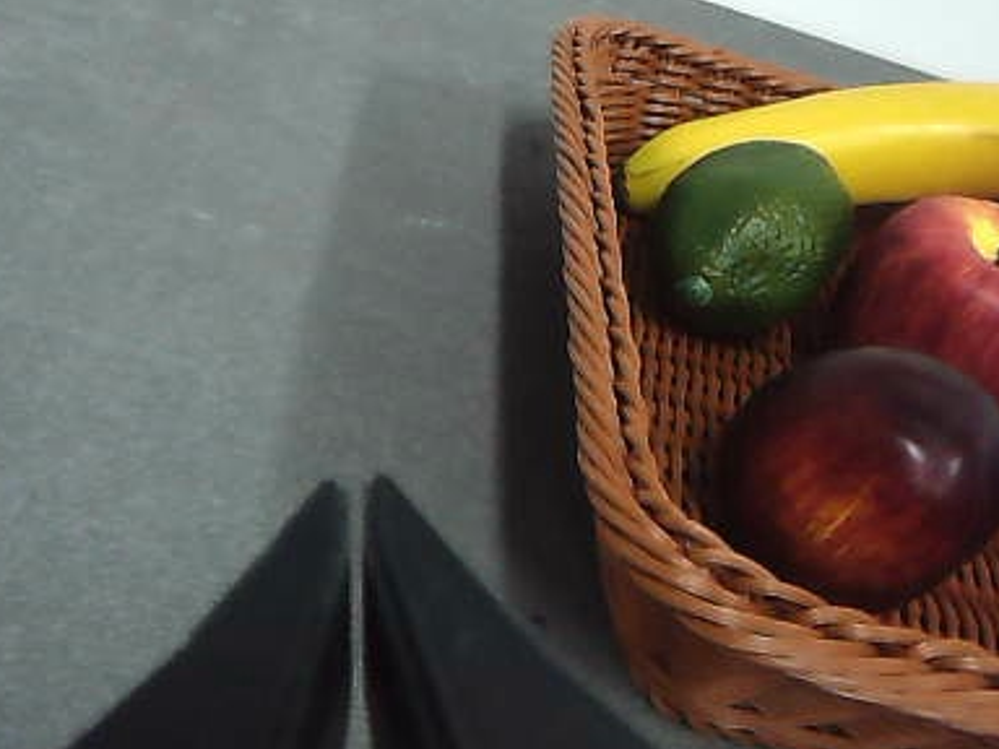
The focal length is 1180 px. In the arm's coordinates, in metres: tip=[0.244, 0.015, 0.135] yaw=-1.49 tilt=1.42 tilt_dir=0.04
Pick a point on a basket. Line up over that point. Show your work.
Basket: pixel (729, 648)
Spot straight below the gripper: below the image
Offset right in the image: about 0.087 m
Offset up in the image: about 0.056 m
Image right, in the arm's axes = (cos(yaw), sin(yaw)) = (cos(-1.49), sin(-1.49)) = (0.081, -0.997)
Image up, in the arm's axes = (-sin(yaw), cos(yaw)) = (0.997, 0.081)
Move = offset right * image right + offset up * image up = 0.087 * (0.081, -0.997) + 0.056 * (0.997, 0.081) = (0.063, -0.082) m
Target = tip + move = (0.244, 0.015) + (0.063, -0.082) = (0.307, -0.067) m
Length of the move = sqrt(0.063^2 + (-0.082)^2) = 0.103 m
Lined up already (within 0.02 m)? 0.103 >= 0.02, so no
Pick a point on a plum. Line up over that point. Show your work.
Plum: pixel (865, 472)
Spot straight below the gripper: below the image
Offset right in the image: about 0.131 m
Offset up in the image: about 0.111 m
Image right, in the arm's axes = (cos(yaw), sin(yaw)) = (cos(-1.49), sin(-1.49)) = (0.081, -0.997)
Image up, in the arm's axes = (-sin(yaw), cos(yaw)) = (0.997, 0.081)
Move = offset right * image right + offset up * image up = 0.131 * (0.081, -0.997) + 0.111 * (0.997, 0.081) = (0.121, -0.122) m
Target = tip + move = (0.244, 0.015) + (0.121, -0.122) = (0.365, -0.107) m
Length of the move = sqrt(0.121^2 + (-0.122)^2) = 0.172 m
Lined up already (within 0.02 m)? 0.172 >= 0.02, so no
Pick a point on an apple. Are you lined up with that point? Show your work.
Apple: pixel (987, 292)
Spot straight below the gripper: below the image
Offset right in the image: about 0.187 m
Offset up in the image: about 0.181 m
Image right, in the arm's axes = (cos(yaw), sin(yaw)) = (cos(-1.49), sin(-1.49)) = (0.081, -0.997)
Image up, in the arm's axes = (-sin(yaw), cos(yaw)) = (0.997, 0.081)
Move = offset right * image right + offset up * image up = 0.187 * (0.081, -0.997) + 0.181 * (0.997, 0.081) = (0.196, -0.172) m
Target = tip + move = (0.244, 0.015) + (0.196, -0.172) = (0.440, -0.157) m
Length of the move = sqrt(0.196^2 + (-0.172)^2) = 0.261 m
Lined up (within 0.02 m)? 0.261 >= 0.02, so no
